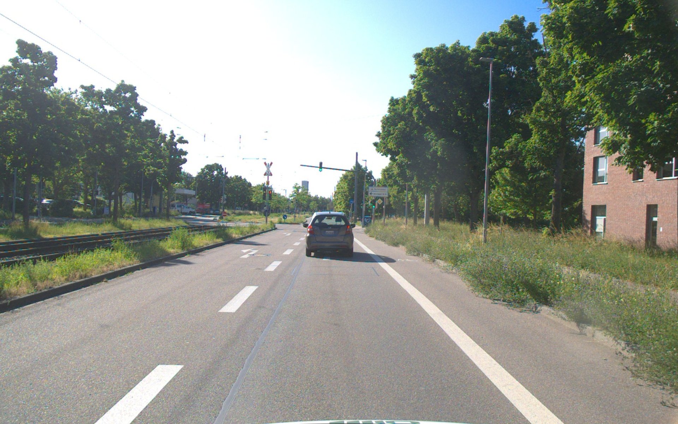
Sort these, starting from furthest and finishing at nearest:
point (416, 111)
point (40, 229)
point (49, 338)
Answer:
point (416, 111), point (40, 229), point (49, 338)

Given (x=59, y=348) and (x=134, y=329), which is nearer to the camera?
(x=59, y=348)

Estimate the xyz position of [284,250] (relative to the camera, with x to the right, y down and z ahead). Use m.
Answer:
(-2.39, 1.58, 22.49)

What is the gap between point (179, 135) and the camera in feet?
161

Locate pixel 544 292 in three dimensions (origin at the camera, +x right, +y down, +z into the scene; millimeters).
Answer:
(3404, 1352, 9706)

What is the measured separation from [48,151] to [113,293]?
750 inches

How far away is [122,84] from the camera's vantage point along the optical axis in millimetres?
39023

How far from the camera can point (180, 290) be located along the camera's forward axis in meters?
10.6

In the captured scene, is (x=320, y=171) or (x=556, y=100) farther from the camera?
(x=320, y=171)

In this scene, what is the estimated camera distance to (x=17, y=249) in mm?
21124

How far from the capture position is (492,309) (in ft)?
30.1

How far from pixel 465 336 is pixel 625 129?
6.67 m

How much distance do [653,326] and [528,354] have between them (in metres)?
1.29

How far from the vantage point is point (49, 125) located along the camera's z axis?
1045 inches

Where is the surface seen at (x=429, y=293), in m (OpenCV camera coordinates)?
(1.61, 1.55, 10.85)

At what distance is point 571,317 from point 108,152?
39.7 meters

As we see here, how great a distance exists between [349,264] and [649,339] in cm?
1193

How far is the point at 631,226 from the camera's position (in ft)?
137

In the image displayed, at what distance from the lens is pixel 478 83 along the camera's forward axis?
30.7 metres

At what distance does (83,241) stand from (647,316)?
85.2ft

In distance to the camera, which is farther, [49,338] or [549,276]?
[549,276]

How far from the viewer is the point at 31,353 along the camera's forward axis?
5.96 metres

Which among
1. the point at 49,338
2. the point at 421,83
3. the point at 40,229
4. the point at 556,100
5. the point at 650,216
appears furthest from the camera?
the point at 650,216
